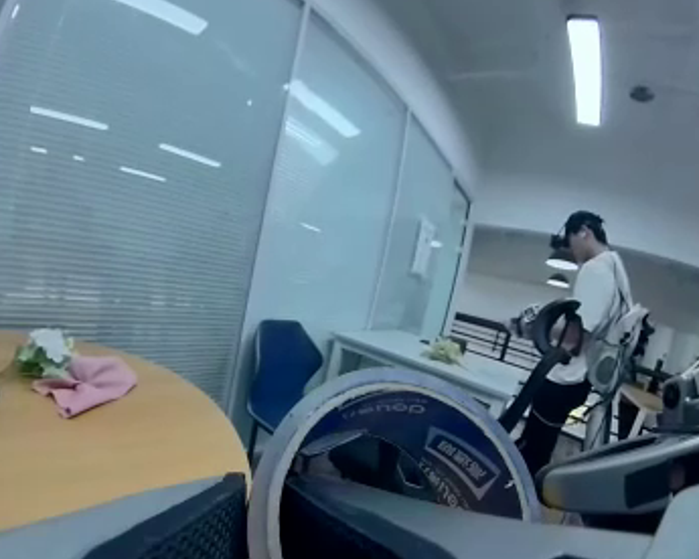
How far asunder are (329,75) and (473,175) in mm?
2552

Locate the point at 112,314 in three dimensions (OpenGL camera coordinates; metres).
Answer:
(-0.749, -0.098, -0.780)

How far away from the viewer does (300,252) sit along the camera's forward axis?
1.476 metres

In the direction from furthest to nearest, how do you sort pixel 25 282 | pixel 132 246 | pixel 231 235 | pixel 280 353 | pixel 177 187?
1. pixel 280 353
2. pixel 231 235
3. pixel 177 187
4. pixel 132 246
5. pixel 25 282

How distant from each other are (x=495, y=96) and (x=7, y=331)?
4.011 metres

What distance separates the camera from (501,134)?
3.683 meters

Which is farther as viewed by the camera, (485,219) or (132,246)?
(485,219)

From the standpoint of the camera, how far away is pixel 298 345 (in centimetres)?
142.6

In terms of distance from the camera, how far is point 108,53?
0.655 m

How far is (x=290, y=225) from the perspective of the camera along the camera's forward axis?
139.7 centimetres

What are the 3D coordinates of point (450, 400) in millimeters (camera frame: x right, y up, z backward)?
(39, -43, -112)

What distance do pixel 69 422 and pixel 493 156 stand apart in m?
4.412

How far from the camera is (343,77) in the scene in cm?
158.2

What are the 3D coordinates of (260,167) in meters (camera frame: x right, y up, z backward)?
(-0.345, 0.474, -1.214)

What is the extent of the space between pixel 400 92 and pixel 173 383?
2.243 meters

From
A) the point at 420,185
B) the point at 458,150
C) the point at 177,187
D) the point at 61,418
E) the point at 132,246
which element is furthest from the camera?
the point at 458,150

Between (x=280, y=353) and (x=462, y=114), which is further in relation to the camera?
(x=462, y=114)

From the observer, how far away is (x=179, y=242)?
0.959 metres

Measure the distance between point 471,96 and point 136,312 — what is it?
11.548 ft

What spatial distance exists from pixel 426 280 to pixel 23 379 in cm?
290.6

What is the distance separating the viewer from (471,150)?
3.411m

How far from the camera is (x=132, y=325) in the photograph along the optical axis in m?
0.844

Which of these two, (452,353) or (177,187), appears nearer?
(177,187)
